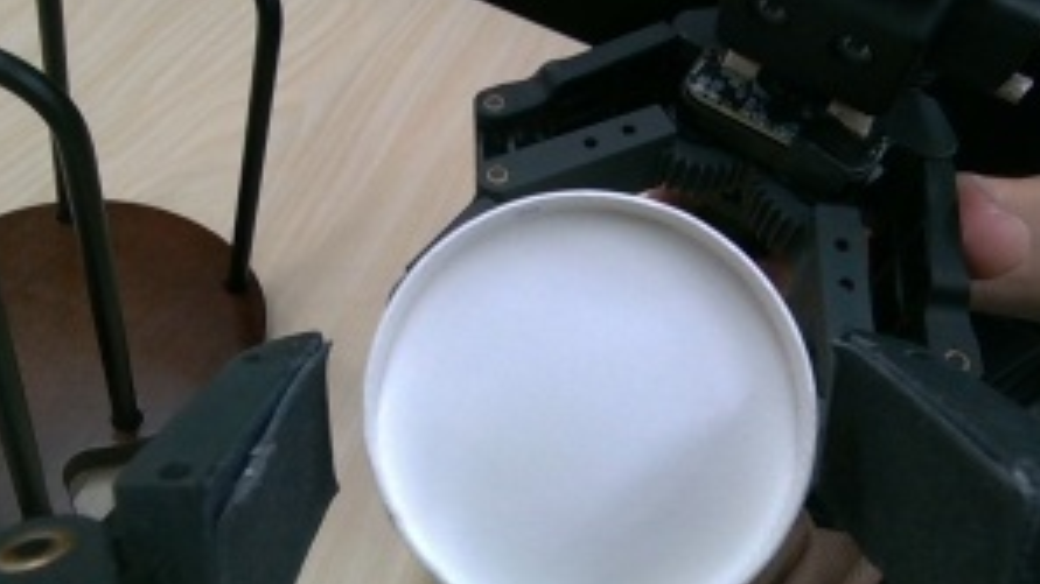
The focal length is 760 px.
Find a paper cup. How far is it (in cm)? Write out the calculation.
Pixel: (593, 424)
Opposite edges: (365, 416), (814, 416)
Apparent size = 814 - 365 = 449 px
Physical size ≈ 5.3 cm
Depth = focal length * physical size / apparent size = 760 * 5.3 / 449 = 9.0 cm
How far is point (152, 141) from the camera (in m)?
0.323
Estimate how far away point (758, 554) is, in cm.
8.6
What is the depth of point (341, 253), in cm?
31.2
